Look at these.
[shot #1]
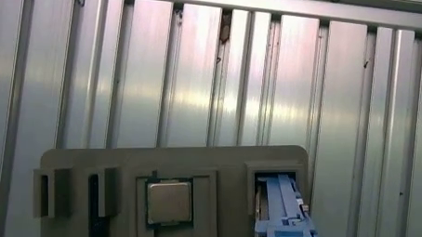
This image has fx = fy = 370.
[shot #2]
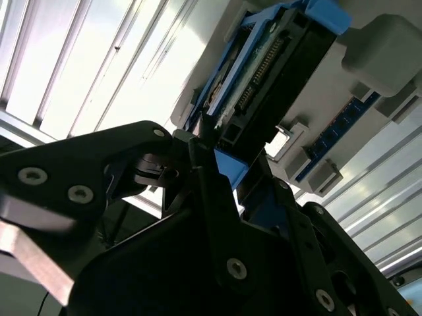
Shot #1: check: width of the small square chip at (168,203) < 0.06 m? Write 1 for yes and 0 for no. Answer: 1
